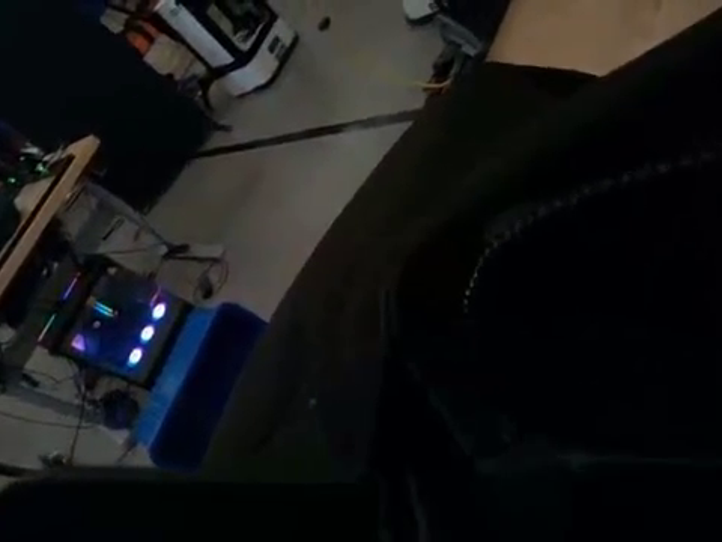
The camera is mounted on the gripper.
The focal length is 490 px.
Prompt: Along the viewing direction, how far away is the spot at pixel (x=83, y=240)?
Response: 2.28 m

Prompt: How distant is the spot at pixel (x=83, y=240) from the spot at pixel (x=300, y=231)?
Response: 1.06 m

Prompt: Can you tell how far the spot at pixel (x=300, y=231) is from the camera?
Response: 2.28 m

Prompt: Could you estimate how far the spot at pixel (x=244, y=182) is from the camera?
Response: 2.84 m

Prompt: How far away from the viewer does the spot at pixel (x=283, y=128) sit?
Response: 2.91 m

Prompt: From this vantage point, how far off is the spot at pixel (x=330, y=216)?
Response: 2.20 m

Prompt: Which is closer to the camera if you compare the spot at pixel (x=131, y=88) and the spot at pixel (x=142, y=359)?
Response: the spot at pixel (x=142, y=359)

